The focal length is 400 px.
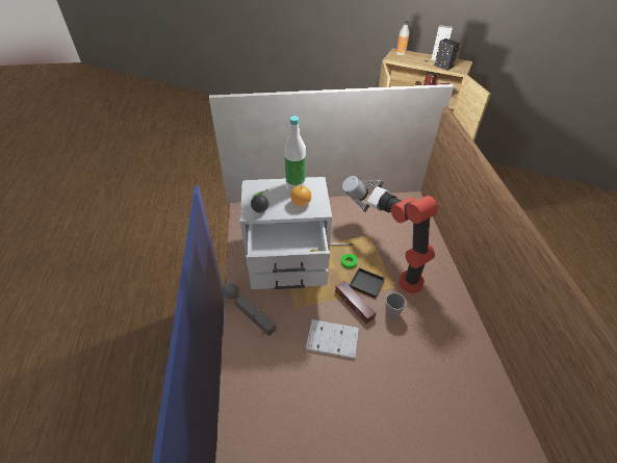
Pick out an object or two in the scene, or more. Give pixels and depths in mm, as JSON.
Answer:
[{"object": "box", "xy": [355, 302], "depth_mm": 1538}, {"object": "bottle", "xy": [294, 157], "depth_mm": 1426}, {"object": "tray", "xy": [366, 282], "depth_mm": 1653}, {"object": "jar", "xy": [355, 188], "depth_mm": 1661}]

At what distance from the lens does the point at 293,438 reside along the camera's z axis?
4.032 feet

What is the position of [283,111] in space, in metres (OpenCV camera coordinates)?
(-0.107, -0.506, 1.673)

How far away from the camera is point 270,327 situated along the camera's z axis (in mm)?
1452

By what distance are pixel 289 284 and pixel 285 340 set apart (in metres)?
0.208

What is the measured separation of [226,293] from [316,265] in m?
0.405

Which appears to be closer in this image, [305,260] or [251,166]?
[305,260]

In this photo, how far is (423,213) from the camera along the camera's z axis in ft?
4.486

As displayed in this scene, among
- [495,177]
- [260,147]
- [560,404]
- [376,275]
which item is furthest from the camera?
[260,147]

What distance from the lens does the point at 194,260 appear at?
67.00 inches

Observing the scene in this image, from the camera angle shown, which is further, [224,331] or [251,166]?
[251,166]

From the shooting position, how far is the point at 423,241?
1.455 metres

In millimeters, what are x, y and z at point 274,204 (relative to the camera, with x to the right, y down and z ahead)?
(-131, -102, 1496)

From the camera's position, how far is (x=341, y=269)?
170.2 cm

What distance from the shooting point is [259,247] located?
1480 mm

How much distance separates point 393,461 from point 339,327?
0.466m

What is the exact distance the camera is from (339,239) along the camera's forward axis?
5.995ft

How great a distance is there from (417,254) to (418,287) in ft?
0.622
